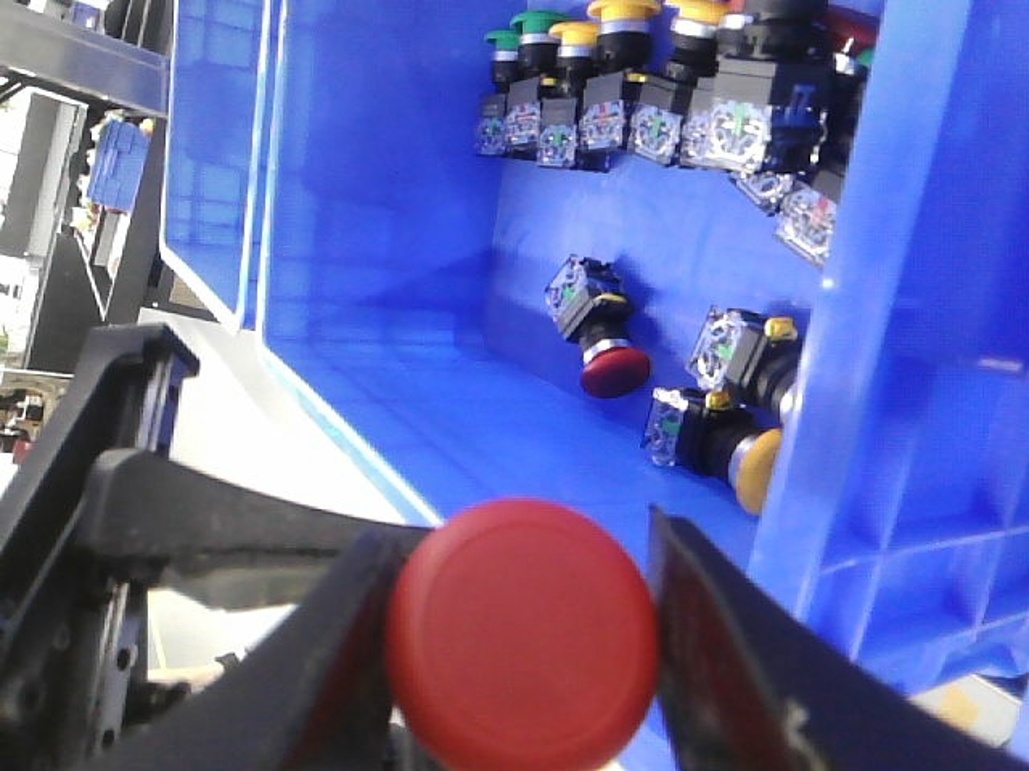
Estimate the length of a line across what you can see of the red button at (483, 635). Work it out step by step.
Real size ≈ 3.3 cm
Endpoints: (388, 635), (656, 635)
Size in pixels = 656 - 388 = 268 px
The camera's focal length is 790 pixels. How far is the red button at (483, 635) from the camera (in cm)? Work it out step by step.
Distance from the camera = focal length · real size / size in pixels = 790 · 3.3 / 268 = 9.7 cm
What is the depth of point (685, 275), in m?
0.41
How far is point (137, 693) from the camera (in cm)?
17.2
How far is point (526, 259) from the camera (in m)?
0.53
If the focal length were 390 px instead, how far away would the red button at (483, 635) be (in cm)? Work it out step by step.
Distance from the camera = focal length · real size / size in pixels = 390 · 3.3 / 268 = 4.8 cm
